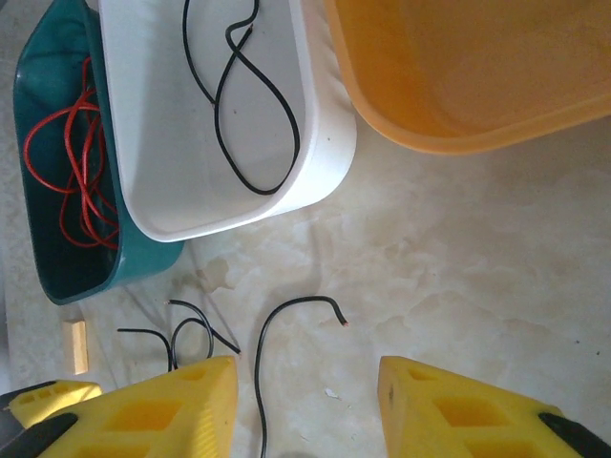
1. Hooking the orange tray seen at <452, 76> and towing it leftward across the picture would take it which way, away from the centre or toward the centre? Answer in JSON.
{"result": "toward the centre"}
2. Suppose the small wooden block seen at <74, 329> is slid to the left in the camera's view while the gripper stays still. Relative to the gripper, is the small wooden block seen at <74, 329> moving away from it or toward it? Answer in JSON.
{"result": "away from it"}
